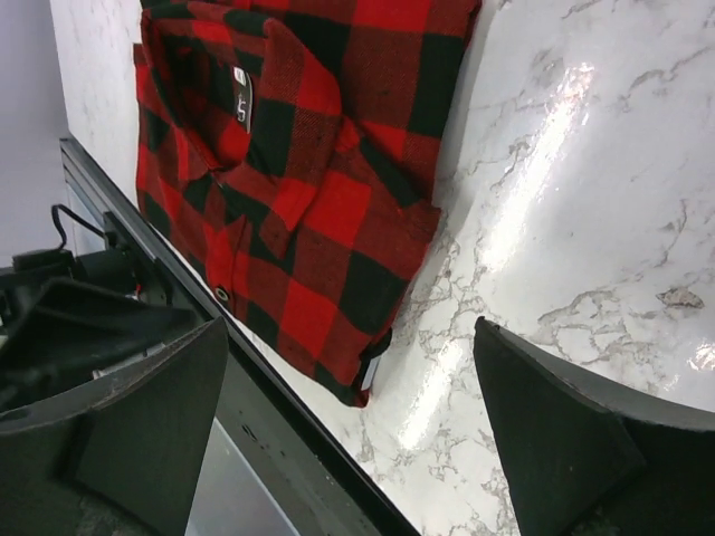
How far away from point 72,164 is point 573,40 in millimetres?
750

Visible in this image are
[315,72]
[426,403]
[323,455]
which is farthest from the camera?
[323,455]

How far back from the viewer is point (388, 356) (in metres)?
0.268

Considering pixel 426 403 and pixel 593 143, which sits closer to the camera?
pixel 593 143

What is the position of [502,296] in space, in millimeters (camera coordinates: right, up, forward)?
(68, -13, 201)

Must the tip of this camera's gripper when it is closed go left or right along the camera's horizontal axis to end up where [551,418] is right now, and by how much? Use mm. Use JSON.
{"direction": "right", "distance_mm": 43}

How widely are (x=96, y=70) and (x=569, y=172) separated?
54.6cm

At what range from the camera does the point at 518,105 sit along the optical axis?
17.3cm

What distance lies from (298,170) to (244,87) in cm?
7.2

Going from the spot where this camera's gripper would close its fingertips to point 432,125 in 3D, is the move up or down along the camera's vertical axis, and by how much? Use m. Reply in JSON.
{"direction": "up", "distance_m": 0.083}

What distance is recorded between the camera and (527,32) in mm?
164

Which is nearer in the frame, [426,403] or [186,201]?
[426,403]

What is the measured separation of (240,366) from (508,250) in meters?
0.307

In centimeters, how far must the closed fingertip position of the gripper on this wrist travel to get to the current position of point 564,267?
9.4

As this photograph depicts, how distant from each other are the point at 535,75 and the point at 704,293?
98 mm

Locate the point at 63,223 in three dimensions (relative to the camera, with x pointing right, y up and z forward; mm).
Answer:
(-520, 80, 770)

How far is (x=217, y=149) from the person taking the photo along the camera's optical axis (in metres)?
0.283

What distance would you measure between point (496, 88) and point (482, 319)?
98 millimetres

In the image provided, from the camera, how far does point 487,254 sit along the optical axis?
20.0 centimetres

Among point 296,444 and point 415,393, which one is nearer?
point 415,393

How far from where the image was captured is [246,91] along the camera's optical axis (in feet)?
0.819

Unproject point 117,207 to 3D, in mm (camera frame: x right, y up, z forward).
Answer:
(-318, 83, 581)

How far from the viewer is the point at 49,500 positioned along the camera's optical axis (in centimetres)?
6.3

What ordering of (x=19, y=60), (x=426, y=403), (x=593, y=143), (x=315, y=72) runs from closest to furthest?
1. (x=593, y=143)
2. (x=315, y=72)
3. (x=426, y=403)
4. (x=19, y=60)

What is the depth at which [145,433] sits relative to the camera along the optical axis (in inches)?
3.56

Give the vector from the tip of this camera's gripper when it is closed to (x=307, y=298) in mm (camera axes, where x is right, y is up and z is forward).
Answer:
(-27, 3, 113)

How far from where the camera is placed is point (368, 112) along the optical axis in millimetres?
202
